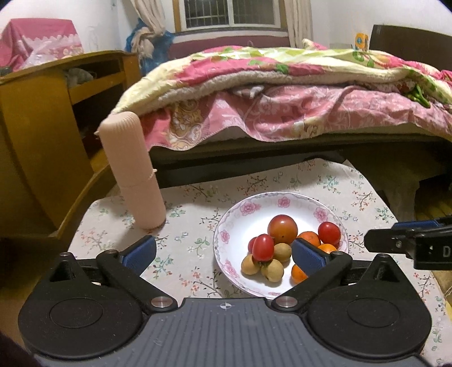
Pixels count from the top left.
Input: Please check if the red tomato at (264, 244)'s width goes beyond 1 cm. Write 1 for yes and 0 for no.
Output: 1
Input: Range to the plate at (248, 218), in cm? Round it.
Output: 33 cm.
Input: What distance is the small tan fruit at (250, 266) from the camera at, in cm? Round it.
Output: 25 cm.
